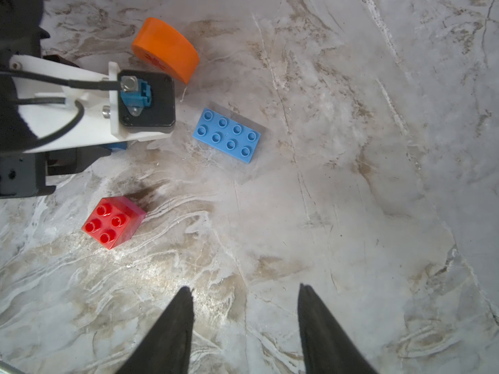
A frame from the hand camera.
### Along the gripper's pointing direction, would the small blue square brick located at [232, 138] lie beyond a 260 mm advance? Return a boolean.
false

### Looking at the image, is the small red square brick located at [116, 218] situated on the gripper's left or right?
left

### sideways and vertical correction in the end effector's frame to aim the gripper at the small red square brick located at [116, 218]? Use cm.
left by 11.9 cm, down by 4.4 cm

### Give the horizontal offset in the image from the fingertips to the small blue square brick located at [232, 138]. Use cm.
left by 1.7 cm

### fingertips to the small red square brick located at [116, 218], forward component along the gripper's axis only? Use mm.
approx. 103 mm

